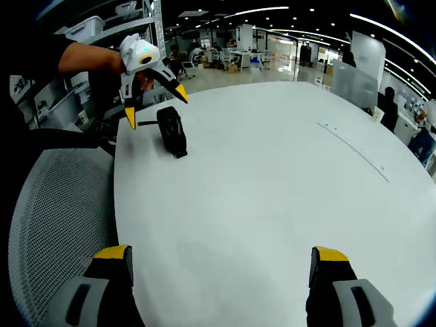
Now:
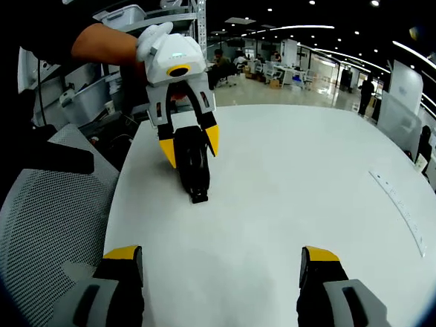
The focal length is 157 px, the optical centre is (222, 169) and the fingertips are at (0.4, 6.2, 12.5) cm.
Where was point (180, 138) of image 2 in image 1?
[161, 113]
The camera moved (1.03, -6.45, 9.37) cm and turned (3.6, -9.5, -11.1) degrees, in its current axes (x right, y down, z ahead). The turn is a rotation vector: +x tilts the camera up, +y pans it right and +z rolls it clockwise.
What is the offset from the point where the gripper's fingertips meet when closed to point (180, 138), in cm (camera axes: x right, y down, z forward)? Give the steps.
In image 1: (161, 113)
Lens distortion: too large to triangulate
Estimated depth: about 21.4 cm
Right of the camera: about -5.8 cm
Down from the camera: about -4.4 cm
From the fingertips = (right, down, depth) - fingertips = (-5.8, -4.4, 21.4) - (0.4, 6.2, 12.5) = (-6.2, -10.6, 8.9) cm
Would the fingertips close on that exact spot? no
